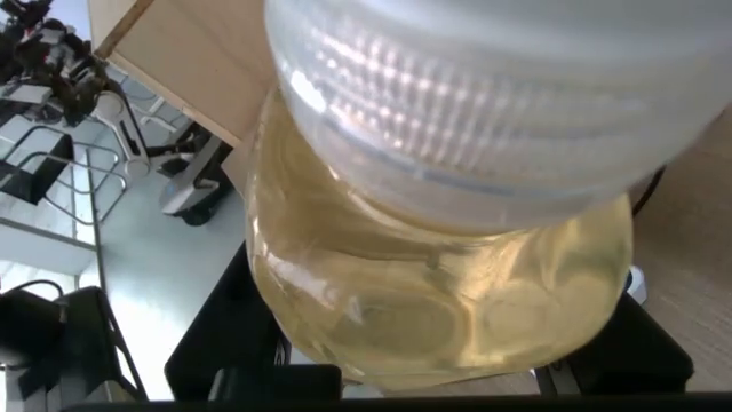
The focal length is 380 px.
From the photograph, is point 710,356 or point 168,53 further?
point 168,53

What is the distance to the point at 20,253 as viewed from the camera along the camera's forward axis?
2332mm

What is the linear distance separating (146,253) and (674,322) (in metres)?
2.506

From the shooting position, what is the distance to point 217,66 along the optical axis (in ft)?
2.199

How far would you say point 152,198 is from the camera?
2524 millimetres

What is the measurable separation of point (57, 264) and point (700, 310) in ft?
10.447

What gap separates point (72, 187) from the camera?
298.5cm

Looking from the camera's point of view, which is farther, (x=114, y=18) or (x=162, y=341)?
(x=162, y=341)

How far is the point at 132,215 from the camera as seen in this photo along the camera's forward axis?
256.4cm

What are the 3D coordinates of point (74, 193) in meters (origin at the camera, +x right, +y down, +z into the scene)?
(-2.303, -0.085, 2.952)

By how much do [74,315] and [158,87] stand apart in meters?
0.382

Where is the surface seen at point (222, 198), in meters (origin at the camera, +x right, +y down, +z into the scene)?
(-0.768, -0.033, 2.018)

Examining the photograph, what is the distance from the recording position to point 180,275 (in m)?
1.984

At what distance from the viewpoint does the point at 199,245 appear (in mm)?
2015

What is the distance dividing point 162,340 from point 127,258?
0.789m

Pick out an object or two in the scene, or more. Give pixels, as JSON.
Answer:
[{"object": "bottle", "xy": [435, 285]}]

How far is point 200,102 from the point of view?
691mm

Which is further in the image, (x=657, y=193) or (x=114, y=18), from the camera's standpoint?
(x=114, y=18)
